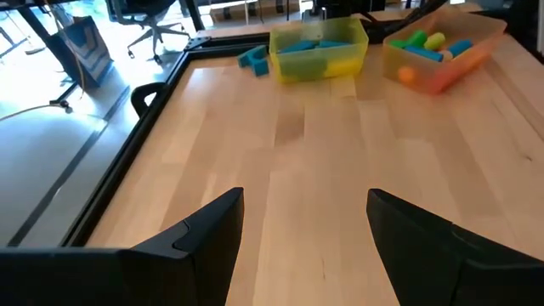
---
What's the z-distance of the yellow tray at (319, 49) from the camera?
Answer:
Seen from the camera, the yellow tray at (319, 49) lies at a depth of 0.499m.
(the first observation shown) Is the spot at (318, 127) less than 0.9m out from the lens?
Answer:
yep
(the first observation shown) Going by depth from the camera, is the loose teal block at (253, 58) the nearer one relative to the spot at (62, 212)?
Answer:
yep
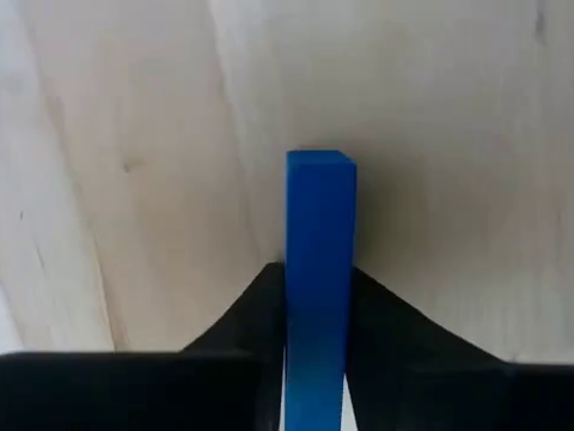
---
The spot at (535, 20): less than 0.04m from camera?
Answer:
nope
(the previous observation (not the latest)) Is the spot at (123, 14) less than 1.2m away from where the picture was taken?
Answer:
nope
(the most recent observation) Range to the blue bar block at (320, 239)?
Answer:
The blue bar block at (320, 239) appears at a camera distance of 0.082m.
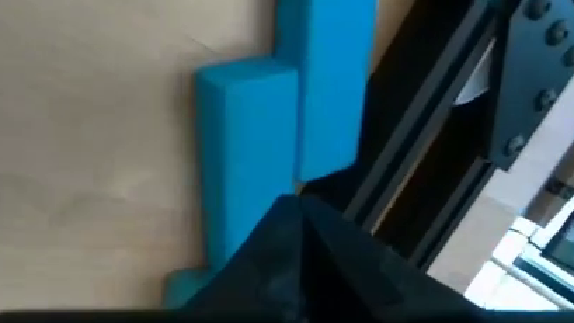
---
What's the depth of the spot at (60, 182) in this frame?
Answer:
The photo places the spot at (60, 182) at a depth of 0.113m.
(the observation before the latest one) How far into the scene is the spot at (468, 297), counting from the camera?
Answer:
Along the camera's viewing axis, the spot at (468, 297) is 0.106m out.
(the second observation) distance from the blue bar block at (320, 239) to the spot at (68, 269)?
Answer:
Measured point to point, the blue bar block at (320, 239) and the spot at (68, 269) are 0.076m apart.
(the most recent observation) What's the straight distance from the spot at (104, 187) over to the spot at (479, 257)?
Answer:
The direct distance between the spot at (104, 187) and the spot at (479, 257) works out to 0.228m.
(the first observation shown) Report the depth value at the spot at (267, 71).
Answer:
From the lens, the spot at (267, 71) is about 0.589m away.
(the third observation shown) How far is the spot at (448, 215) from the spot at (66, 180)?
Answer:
The vector from the spot at (448, 215) to the spot at (66, 180) has a length of 0.149m.
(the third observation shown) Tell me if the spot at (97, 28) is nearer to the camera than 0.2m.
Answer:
yep
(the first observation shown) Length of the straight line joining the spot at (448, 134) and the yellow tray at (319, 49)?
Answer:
The estimated distance from the yellow tray at (319, 49) to the spot at (448, 134) is 0.257m.
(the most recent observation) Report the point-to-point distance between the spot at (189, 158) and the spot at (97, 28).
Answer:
The direct distance between the spot at (189, 158) and the spot at (97, 28) works out to 0.045m.
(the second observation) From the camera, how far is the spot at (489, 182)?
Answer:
Measured from the camera, the spot at (489, 182) is 0.098m away.
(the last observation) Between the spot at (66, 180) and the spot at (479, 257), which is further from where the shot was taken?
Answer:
From the camera's viewpoint, the farther of the spot at (479, 257) and the spot at (66, 180) is the spot at (479, 257).
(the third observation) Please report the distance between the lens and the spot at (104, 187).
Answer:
In camera coordinates, the spot at (104, 187) has a depth of 0.120m.
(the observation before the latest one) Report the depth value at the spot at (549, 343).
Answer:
In camera coordinates, the spot at (549, 343) has a depth of 0.108m.
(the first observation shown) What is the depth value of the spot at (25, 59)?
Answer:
From the lens, the spot at (25, 59) is about 3.134m away.
